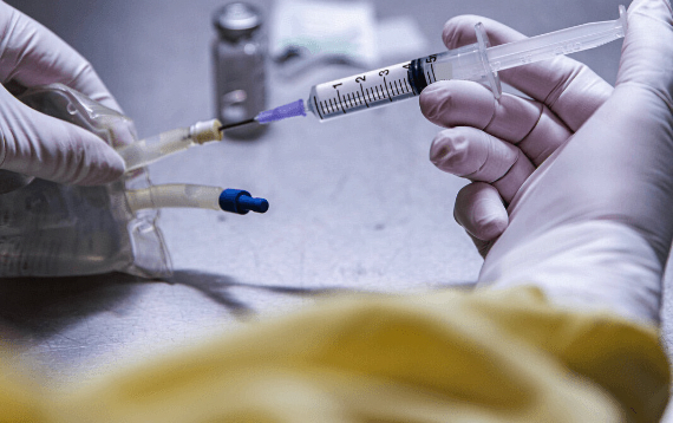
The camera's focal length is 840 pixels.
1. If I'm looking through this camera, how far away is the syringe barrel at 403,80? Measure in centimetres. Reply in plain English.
The syringe barrel at 403,80 has a depth from the camera of 31.1 cm.
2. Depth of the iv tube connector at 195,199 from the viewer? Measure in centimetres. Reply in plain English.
The iv tube connector at 195,199 lies at roughly 31.0 cm from the camera.
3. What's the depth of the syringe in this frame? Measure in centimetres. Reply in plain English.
Seen from the camera, the syringe lies at a depth of 30.6 cm.
